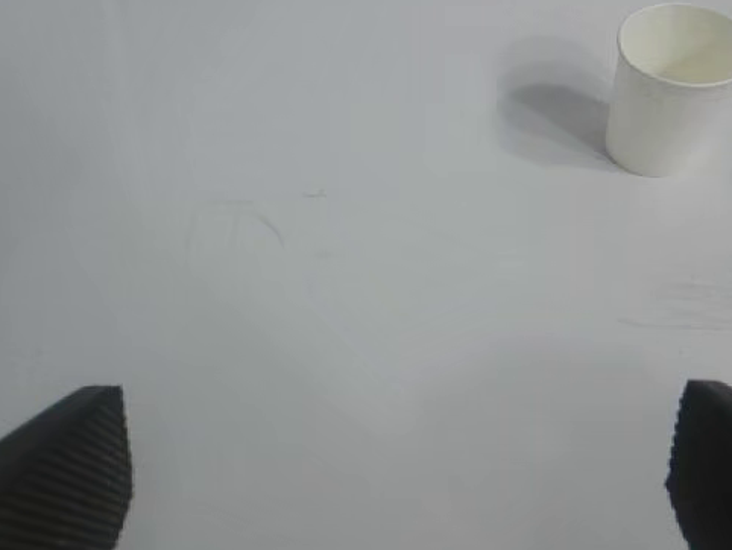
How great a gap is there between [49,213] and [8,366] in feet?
0.34

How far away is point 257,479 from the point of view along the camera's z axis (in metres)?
0.38

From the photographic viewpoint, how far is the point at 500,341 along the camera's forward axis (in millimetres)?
417

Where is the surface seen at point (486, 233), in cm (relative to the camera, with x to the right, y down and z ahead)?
(7.2, -2.5, 46.1)

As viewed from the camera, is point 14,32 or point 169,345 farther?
point 14,32

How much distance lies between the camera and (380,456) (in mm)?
383

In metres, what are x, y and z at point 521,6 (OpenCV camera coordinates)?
(0.119, -0.204, 0.589)

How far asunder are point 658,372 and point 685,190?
0.436 feet

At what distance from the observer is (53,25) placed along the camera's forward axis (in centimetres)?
59.1

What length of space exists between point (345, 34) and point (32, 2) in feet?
0.79

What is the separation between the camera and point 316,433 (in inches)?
15.42

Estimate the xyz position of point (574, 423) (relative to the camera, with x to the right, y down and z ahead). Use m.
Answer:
(0.104, 0.074, 0.388)

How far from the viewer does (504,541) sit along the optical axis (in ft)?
1.17

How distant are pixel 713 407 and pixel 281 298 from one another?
1.126ft

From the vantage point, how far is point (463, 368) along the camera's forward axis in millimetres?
409

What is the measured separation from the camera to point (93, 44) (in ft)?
1.89

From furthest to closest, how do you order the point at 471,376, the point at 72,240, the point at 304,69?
1. the point at 304,69
2. the point at 72,240
3. the point at 471,376

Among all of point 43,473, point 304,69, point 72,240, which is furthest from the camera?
point 304,69

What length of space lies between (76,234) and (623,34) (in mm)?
339

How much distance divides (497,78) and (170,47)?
0.23 metres

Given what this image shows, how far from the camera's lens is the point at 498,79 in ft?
1.77

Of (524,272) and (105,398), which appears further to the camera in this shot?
(524,272)
